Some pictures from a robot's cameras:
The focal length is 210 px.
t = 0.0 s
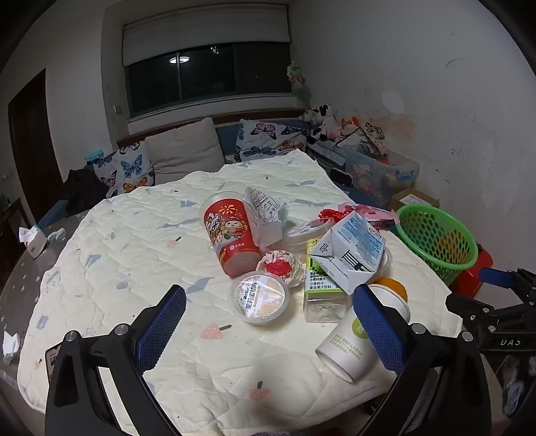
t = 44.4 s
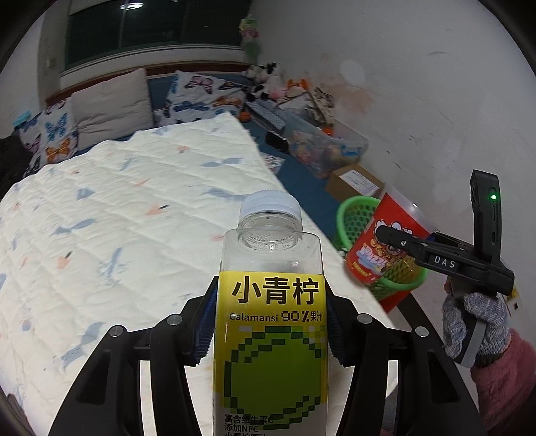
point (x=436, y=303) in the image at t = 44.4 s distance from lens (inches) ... 30.3
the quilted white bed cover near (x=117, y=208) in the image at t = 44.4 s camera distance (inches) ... 10.9
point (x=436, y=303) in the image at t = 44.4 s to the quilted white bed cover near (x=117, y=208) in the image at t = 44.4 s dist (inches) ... 52.0
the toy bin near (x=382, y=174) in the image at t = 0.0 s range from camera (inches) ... 36.8
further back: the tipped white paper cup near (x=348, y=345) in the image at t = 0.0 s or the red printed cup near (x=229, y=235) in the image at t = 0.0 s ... red printed cup
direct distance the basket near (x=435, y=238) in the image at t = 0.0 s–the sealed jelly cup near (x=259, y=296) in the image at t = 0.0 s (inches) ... 23.9
